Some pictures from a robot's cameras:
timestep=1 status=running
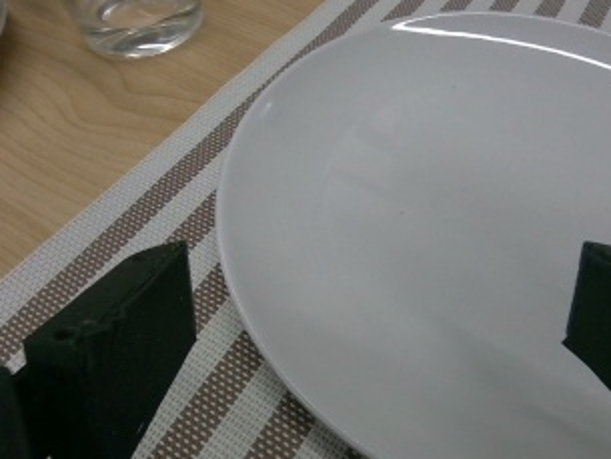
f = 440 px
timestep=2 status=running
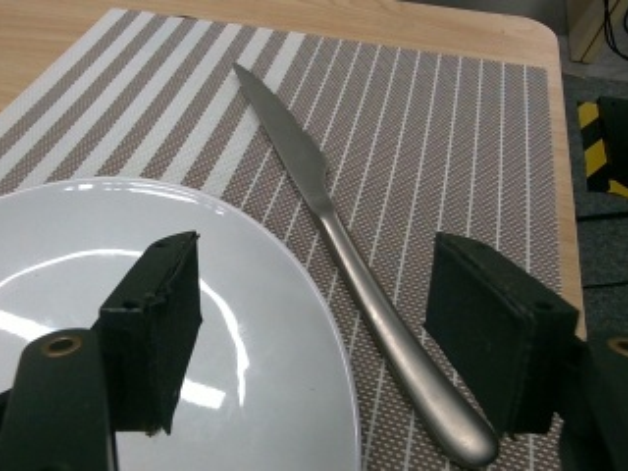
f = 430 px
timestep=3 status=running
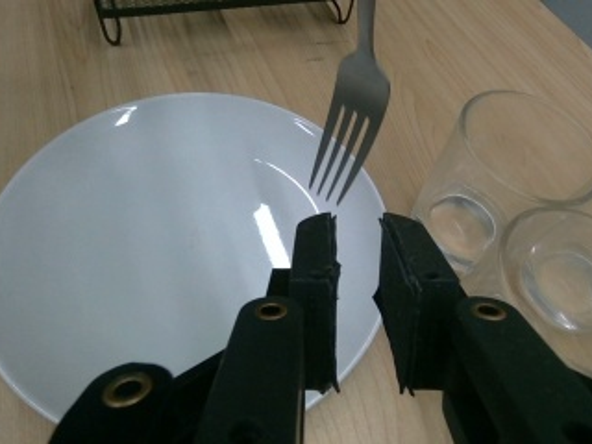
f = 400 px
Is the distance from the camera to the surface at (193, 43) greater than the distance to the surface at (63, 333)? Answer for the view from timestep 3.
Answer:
yep
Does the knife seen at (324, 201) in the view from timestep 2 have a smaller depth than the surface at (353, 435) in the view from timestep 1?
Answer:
nope
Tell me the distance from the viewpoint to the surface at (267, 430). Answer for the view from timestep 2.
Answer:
about 13.9 centimetres
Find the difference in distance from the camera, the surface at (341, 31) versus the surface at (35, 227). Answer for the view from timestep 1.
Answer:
about 5.8 centimetres
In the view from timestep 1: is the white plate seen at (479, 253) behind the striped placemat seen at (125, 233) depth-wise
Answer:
nope
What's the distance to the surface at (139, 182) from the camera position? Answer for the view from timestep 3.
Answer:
about 23.8 centimetres
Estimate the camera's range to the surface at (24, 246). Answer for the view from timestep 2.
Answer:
about 17.0 centimetres
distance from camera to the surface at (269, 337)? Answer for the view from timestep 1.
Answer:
about 11.7 centimetres
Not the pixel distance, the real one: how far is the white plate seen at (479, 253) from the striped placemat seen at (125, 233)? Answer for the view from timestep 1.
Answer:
about 12.6 centimetres
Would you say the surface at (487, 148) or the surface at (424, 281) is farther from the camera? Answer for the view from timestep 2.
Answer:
the surface at (487, 148)
